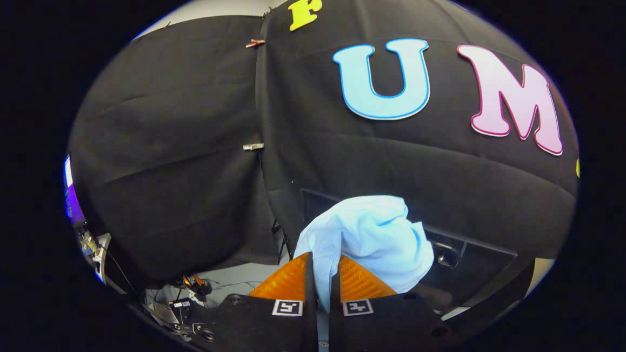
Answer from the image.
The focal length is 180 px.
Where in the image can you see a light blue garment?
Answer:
(374, 237)
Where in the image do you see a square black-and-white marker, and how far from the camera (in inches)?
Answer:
(287, 307), 2 in
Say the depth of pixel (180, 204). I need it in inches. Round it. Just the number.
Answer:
27
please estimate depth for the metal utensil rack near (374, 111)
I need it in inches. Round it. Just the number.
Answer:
Not visible.
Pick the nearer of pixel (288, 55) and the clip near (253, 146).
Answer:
pixel (288, 55)
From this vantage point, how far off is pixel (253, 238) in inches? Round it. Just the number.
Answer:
40
